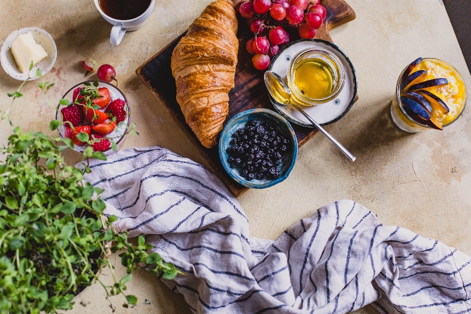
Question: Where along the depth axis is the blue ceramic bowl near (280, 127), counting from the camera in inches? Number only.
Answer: 23.1

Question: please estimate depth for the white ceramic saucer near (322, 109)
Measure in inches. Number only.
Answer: 23.6

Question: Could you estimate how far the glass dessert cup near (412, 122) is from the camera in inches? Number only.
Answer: 23.2

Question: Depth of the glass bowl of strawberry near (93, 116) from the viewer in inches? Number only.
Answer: 21.3

